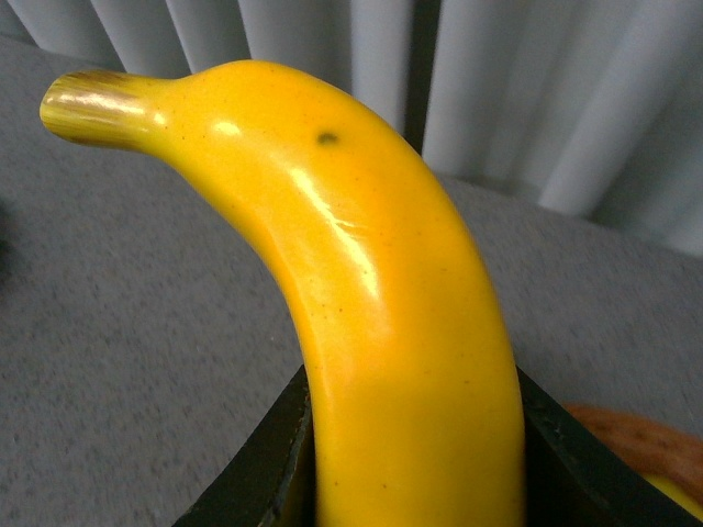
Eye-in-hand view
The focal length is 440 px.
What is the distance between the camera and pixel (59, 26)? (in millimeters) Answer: approx. 494mm
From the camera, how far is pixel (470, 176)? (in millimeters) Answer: approx. 414mm
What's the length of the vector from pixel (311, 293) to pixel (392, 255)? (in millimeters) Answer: approx. 15mm
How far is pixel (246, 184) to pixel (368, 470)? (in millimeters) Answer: approx. 52mm
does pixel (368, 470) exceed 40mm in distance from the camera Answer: yes
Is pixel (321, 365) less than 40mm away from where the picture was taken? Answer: no
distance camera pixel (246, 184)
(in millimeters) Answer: approx. 78mm
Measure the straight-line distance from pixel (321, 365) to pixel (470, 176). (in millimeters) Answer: approx. 378mm
